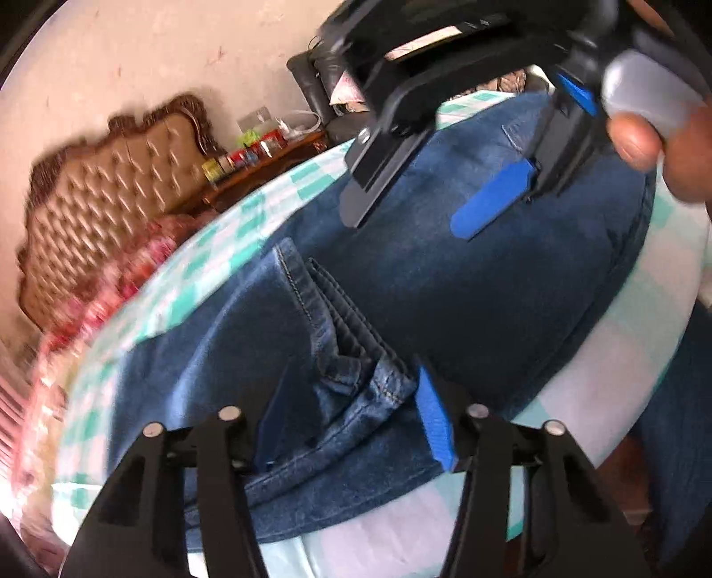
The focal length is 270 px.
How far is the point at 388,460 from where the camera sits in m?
0.11

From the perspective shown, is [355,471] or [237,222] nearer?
[355,471]

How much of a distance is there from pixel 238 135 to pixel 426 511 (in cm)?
158.8

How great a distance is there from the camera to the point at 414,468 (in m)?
0.10

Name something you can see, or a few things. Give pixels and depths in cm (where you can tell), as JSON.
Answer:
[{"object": "wooden dresser", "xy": [258, 160], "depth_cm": 106.3}, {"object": "tufted headboard", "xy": [111, 191]}, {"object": "leg hems", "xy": [352, 356]}, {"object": "green-and-white checked cloth", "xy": [623, 356]}]

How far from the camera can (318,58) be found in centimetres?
92.3

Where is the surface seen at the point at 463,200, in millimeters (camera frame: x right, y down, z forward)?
(87, -75, 200)

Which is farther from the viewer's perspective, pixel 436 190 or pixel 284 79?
pixel 284 79

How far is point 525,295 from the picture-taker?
133 mm

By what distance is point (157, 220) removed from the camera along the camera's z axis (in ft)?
3.52

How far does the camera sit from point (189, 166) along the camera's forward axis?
3.648ft

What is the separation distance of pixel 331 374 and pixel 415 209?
14.8 centimetres

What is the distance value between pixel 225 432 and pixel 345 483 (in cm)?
7.0

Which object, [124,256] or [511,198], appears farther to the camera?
[124,256]

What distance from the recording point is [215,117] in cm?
108.7

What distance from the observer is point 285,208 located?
0.38 m

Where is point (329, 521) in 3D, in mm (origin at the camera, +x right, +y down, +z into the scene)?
(-12, 106, 95)

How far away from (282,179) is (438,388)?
530 mm
